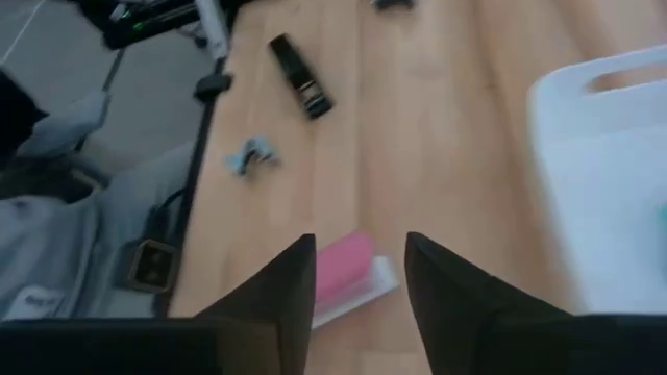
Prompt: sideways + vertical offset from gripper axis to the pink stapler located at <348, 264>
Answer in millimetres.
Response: 1 millimetre right, then 67 millimetres down

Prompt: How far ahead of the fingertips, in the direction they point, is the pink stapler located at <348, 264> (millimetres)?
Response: around 94 millimetres

